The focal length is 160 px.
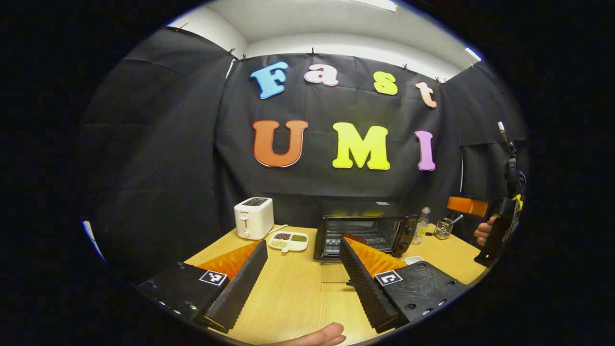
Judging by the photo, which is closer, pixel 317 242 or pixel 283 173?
pixel 317 242

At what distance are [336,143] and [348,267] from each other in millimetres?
768

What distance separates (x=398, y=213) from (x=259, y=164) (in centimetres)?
70.7

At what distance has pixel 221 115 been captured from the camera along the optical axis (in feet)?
2.417

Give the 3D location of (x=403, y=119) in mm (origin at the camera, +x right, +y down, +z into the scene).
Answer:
(621, -406, 771)

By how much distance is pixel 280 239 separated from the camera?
1.830 feet

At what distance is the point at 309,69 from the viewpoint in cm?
79.5

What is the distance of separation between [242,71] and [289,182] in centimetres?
92.8

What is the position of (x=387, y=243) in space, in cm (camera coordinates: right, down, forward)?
(30.5, 28.7, 46.2)

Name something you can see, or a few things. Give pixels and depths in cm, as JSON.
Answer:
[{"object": "white toaster", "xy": [253, 217], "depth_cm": 54.0}, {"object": "black electric oven", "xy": [379, 231], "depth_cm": 56.6}]

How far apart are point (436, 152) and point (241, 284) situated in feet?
3.723

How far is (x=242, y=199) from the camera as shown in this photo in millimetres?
834

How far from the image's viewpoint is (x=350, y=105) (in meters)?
0.810

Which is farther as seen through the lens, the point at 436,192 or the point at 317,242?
the point at 436,192

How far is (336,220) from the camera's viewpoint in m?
0.417

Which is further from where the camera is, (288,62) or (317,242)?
(288,62)

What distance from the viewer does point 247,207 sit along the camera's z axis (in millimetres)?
541

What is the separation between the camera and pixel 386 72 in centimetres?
77.8
